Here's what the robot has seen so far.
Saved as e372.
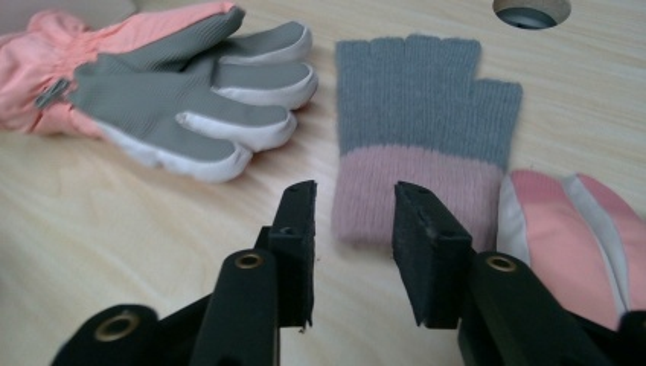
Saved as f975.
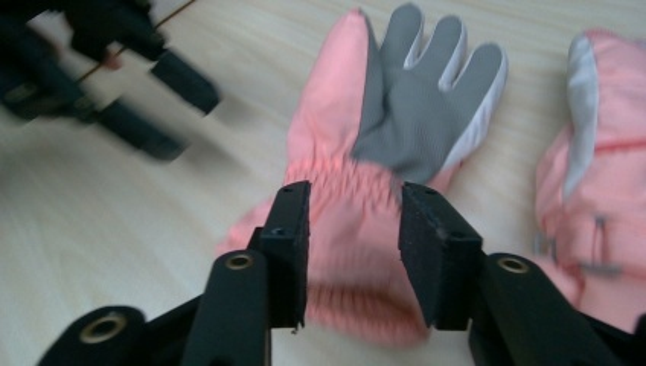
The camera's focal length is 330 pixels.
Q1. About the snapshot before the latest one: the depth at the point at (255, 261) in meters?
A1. about 0.073 metres

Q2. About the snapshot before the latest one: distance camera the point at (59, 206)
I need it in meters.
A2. about 0.210 metres

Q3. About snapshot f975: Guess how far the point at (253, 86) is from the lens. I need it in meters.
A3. about 0.255 metres

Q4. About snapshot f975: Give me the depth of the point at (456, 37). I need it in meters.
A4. about 0.211 metres

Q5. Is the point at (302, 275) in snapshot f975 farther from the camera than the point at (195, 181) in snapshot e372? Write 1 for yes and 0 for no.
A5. 0

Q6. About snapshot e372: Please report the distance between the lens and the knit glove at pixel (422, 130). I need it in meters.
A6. about 0.194 metres

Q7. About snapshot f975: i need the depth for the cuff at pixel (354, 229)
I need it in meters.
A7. about 0.139 metres

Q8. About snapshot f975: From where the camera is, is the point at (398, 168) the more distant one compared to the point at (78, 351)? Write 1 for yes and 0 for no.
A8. 1

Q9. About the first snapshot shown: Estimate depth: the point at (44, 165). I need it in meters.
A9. about 0.229 metres

